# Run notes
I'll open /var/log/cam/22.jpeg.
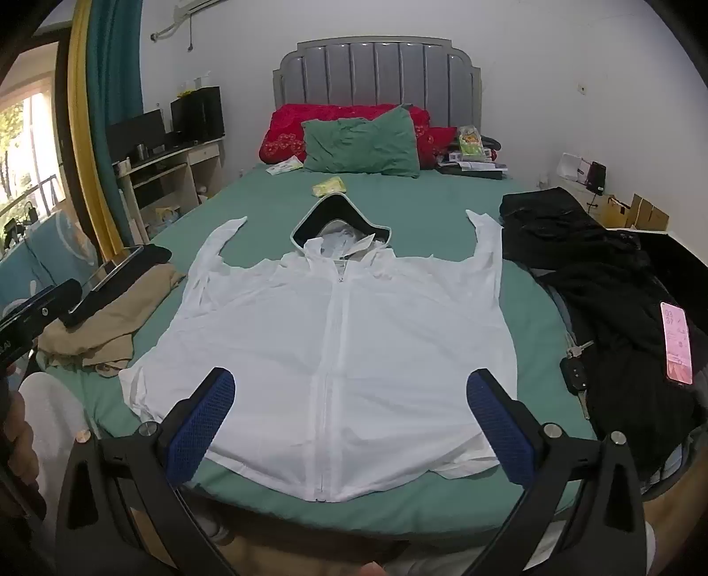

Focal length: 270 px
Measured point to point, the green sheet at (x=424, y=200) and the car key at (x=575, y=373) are 0.737 m apart.
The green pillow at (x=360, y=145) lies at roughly 1.146 m from the camera.
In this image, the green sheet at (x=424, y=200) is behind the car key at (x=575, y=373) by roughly 0.587 m.
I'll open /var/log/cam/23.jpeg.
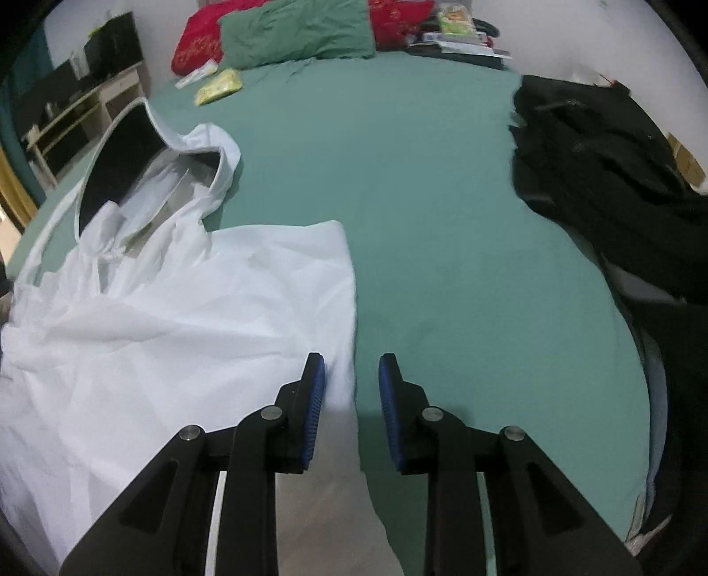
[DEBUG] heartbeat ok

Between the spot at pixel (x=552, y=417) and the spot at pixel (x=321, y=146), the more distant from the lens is the spot at pixel (x=321, y=146).
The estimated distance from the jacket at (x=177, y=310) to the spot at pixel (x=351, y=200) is 0.140 m.
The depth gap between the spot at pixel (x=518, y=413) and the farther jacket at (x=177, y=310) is 0.028 m.
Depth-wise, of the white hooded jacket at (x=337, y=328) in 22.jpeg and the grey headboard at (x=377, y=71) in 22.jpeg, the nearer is the white hooded jacket.
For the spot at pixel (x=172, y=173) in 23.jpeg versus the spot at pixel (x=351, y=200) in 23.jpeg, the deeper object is the spot at pixel (x=172, y=173) in 23.jpeg.
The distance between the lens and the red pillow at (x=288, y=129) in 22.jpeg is 1.365 m.
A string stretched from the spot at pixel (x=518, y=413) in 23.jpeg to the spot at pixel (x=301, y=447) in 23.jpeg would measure 0.107 m.
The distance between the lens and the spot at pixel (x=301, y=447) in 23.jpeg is 0.068 m.
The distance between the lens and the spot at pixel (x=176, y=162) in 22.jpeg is 1.468 m.
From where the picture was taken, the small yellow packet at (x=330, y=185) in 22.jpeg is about 0.938 m away.
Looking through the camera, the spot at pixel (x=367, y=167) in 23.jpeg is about 0.215 m away.
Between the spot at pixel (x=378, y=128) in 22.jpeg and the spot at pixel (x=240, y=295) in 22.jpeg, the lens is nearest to the spot at pixel (x=240, y=295) in 22.jpeg.
